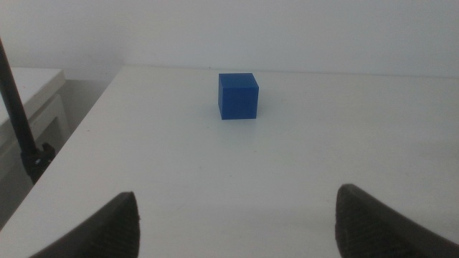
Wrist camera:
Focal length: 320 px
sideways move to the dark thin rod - left: 28.5 cm
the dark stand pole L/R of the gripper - left
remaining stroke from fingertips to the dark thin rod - 30.6 cm
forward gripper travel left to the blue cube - 33.6 cm
